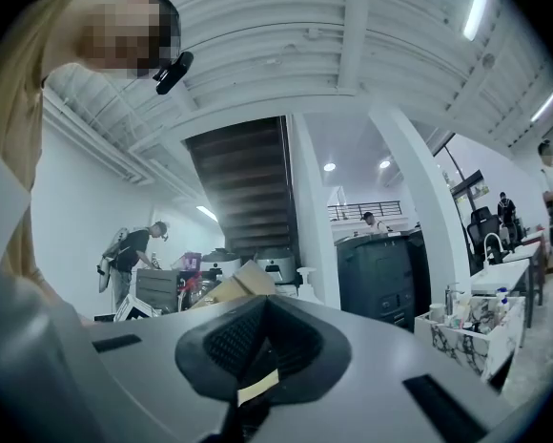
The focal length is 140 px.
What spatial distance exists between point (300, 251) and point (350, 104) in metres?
2.245

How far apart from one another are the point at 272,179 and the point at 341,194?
6046 mm

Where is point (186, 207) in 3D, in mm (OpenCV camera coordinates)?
(-2368, -371, 3398)

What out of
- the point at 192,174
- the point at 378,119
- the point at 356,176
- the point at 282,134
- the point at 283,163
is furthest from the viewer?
the point at 356,176

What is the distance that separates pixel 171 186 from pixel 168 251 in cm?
139.0

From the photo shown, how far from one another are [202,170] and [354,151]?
4.898 meters

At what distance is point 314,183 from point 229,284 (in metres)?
0.885

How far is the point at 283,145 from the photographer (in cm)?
176.1

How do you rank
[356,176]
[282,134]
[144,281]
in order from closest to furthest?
[144,281]
[282,134]
[356,176]

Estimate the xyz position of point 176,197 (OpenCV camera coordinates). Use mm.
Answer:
(-2251, -559, 2837)

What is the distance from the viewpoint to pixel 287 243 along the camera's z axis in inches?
110.41

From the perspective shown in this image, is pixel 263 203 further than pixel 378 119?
Yes

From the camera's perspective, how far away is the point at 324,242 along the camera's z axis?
0.914m

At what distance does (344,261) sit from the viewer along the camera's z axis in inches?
41.03

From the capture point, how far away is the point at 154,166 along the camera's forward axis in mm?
1751

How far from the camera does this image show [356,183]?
21.126 feet

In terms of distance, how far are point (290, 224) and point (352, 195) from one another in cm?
594.8

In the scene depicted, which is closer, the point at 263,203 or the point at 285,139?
the point at 285,139

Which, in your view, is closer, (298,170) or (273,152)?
(298,170)

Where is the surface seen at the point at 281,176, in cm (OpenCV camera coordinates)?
(7.8, -65.3, 202.5)

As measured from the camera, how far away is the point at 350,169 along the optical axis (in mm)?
5436

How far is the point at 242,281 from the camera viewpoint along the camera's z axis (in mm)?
644

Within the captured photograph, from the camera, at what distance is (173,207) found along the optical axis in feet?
9.546
